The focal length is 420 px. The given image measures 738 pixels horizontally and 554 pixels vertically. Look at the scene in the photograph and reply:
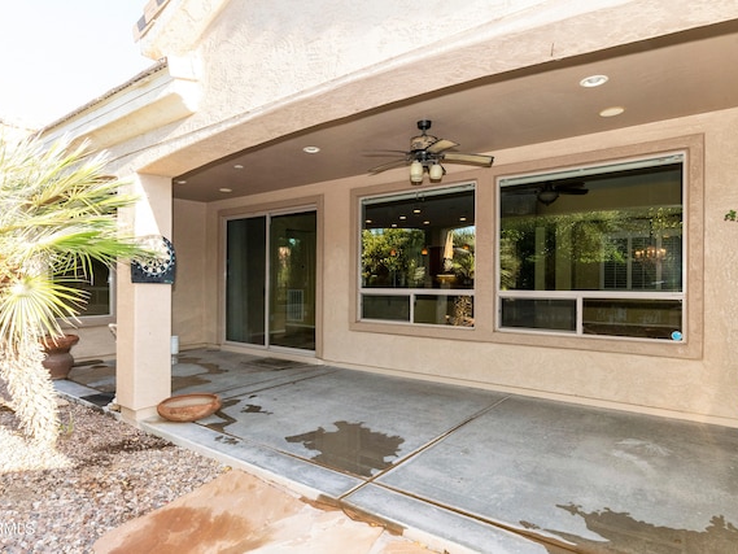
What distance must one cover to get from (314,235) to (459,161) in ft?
11.0

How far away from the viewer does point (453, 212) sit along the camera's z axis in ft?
19.3

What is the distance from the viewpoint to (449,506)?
8.50 feet

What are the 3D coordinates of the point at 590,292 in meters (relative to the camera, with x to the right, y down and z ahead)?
(2.56, 0.18, 4.87)

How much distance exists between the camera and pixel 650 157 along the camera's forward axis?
14.8 feet

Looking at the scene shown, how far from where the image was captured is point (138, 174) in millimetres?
4062

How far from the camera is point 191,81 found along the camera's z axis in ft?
11.2

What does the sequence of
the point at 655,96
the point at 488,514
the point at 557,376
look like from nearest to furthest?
the point at 488,514 < the point at 655,96 < the point at 557,376

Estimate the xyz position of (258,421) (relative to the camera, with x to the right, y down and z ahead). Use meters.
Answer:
(-1.10, 1.44, 4.12)

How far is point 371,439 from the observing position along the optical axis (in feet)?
12.2

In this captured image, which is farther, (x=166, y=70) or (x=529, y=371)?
(x=529, y=371)

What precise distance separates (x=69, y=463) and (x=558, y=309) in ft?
16.8

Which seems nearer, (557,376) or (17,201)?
(17,201)

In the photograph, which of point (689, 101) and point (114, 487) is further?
point (689, 101)

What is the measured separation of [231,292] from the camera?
8442 mm

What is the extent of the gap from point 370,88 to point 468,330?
12.5 ft

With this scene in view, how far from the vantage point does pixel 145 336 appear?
4.12m

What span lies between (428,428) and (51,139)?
558cm

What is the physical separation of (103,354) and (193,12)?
6118 millimetres

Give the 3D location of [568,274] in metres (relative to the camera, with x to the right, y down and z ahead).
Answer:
(2.39, -0.03, 5.05)

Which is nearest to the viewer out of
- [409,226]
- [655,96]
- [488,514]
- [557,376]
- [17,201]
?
[488,514]

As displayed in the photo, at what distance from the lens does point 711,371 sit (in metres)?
4.20

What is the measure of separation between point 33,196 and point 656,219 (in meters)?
6.01
